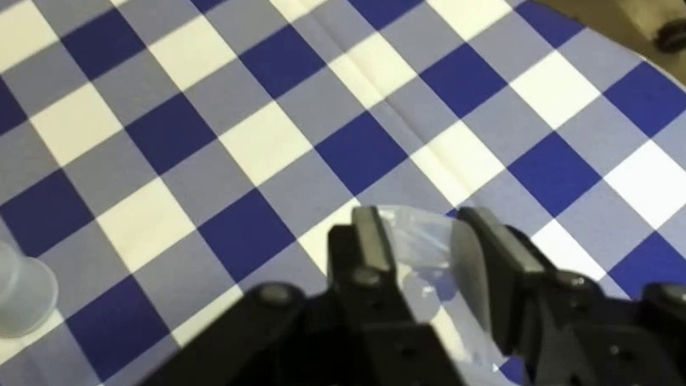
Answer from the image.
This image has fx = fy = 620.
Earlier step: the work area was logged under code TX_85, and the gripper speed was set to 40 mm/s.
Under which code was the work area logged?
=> The work area was logged under code TX_85.
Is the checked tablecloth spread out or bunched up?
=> The tablecloth is spread out flat.
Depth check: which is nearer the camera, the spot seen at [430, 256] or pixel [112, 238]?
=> the spot seen at [430, 256]
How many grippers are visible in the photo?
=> One
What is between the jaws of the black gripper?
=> A clear plastic object
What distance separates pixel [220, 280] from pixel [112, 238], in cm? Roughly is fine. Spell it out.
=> seven centimetres
